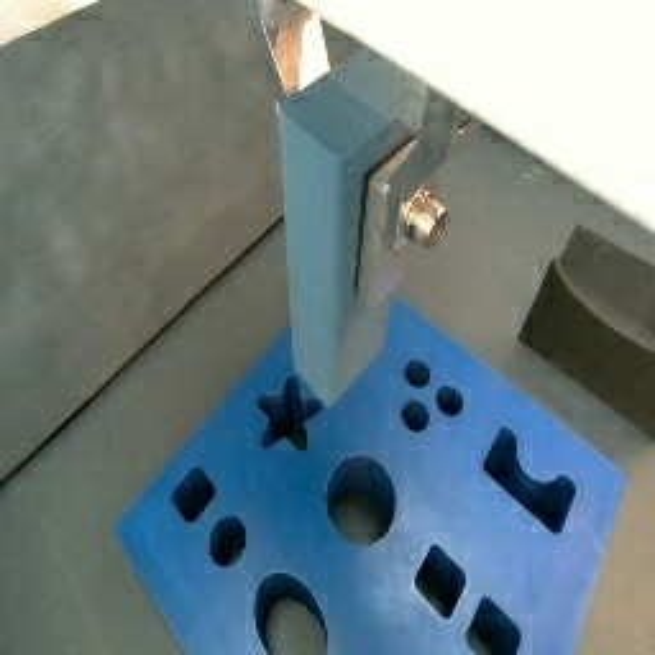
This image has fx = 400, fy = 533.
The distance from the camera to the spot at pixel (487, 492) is 24.8 centimeters.
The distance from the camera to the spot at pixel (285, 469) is 26.0 centimeters.
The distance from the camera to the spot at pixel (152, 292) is 37.1 centimeters.
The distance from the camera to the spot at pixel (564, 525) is 23.8 centimeters.
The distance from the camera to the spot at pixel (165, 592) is 22.6 centimeters.
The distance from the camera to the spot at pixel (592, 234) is 37.7 centimeters.
